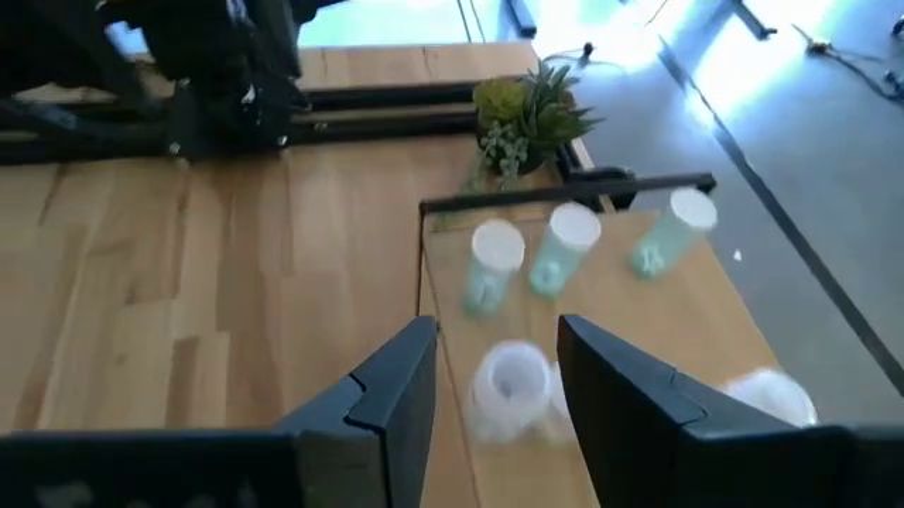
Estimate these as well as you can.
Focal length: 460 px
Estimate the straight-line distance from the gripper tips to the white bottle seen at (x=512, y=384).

0.078m

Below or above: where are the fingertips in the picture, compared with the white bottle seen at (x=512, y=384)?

above

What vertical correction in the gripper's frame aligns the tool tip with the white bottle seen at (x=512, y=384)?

0.055m down

